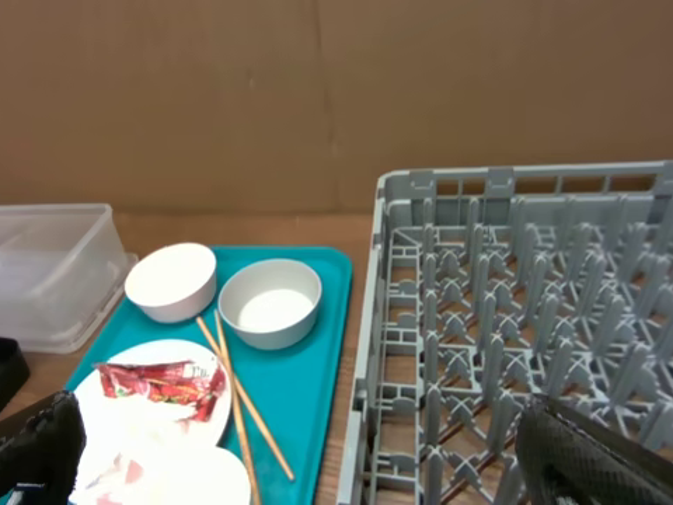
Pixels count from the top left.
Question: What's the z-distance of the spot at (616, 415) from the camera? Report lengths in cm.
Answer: It's 41 centimeters away.

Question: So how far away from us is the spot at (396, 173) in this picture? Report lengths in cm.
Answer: Depth: 60 centimeters.

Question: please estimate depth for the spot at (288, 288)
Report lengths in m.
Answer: About 0.57 meters from the camera.

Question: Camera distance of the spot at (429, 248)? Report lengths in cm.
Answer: Its depth is about 59 centimeters.

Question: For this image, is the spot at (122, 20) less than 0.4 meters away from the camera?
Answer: no

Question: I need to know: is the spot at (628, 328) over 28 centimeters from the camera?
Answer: yes

